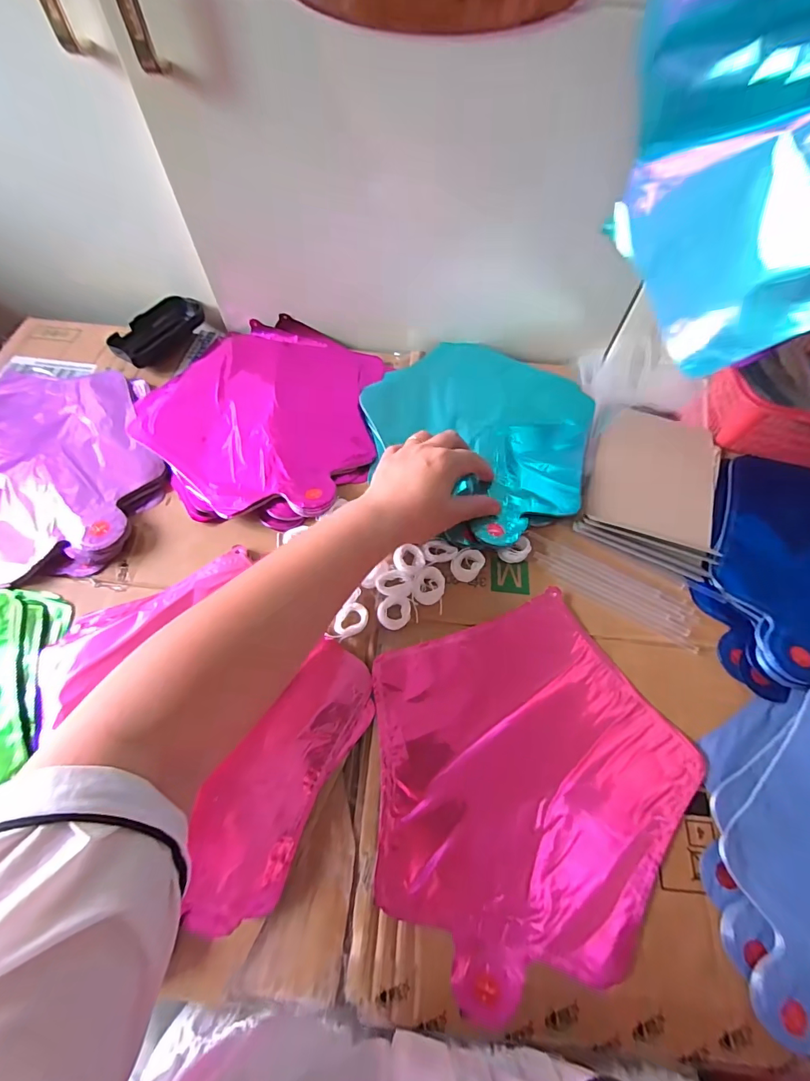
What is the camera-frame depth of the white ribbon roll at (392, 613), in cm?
36.7
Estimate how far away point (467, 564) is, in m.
0.38
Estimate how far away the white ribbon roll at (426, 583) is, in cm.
37.9
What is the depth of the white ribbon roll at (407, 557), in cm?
39.1
